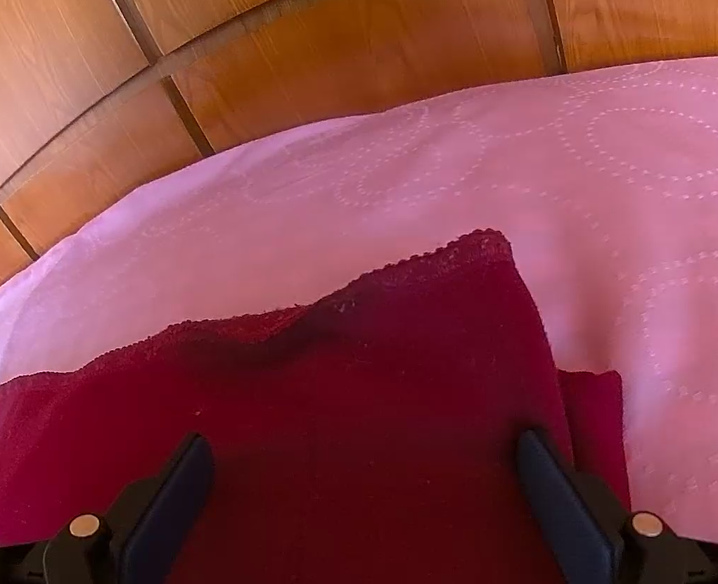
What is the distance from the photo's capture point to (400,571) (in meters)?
0.091

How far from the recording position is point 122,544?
2.55 inches

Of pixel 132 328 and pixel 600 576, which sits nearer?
pixel 600 576

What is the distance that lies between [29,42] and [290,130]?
32.4 centimetres

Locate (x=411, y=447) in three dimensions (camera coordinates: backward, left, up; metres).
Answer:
(-0.120, -0.015, -0.044)

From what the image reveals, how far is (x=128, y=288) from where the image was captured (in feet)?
1.085

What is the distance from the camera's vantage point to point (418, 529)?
3.90 inches

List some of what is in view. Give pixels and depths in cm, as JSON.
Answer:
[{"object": "pink dotted bedspread", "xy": [714, 248], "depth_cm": 15.3}]

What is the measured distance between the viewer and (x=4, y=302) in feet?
1.625

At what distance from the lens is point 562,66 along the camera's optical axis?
339 millimetres

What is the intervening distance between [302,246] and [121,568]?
0.731 ft

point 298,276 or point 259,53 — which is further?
point 259,53

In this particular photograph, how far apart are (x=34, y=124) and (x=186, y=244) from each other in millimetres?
292

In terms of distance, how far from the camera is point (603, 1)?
0.923ft

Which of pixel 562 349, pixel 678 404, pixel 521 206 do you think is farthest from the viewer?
pixel 521 206

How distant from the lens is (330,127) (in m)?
0.394

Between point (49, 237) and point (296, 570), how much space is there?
1.944 feet

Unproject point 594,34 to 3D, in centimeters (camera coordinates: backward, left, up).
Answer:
(-30.7, -21.5, 24.3)
